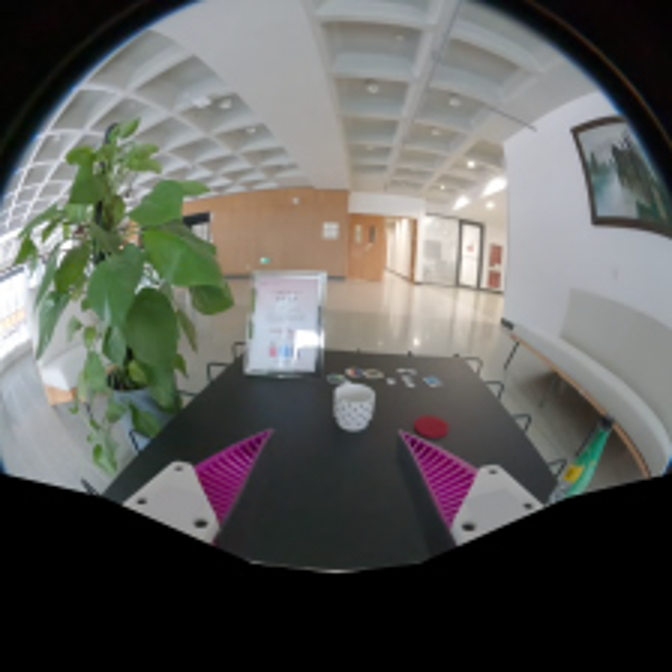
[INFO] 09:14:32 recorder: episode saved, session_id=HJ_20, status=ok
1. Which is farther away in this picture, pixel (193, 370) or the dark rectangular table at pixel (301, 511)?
Pixel (193, 370).
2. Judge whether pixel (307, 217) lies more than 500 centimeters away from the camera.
Yep.
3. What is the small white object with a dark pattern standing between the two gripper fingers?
It is a small patterned cup.
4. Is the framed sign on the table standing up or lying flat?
The framed sign is standing upright.
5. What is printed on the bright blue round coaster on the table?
The round coaster-like disc on the table is red, not blue, and no print can be made out on it.
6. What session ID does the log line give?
The session ID is HJ_20.
